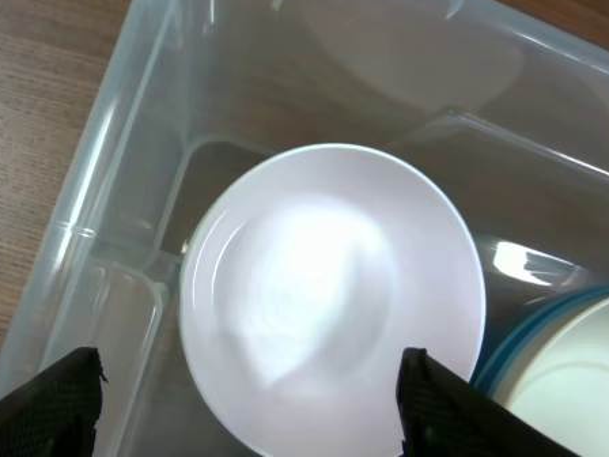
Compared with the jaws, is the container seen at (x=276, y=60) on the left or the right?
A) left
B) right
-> B
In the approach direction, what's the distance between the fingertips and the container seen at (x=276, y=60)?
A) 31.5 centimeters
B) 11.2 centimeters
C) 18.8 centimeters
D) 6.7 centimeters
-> C
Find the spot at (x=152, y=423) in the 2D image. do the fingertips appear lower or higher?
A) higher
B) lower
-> A
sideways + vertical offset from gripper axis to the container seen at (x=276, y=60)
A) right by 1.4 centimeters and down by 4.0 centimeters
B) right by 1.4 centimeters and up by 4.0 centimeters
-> B
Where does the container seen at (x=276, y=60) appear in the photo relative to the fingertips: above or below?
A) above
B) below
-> A
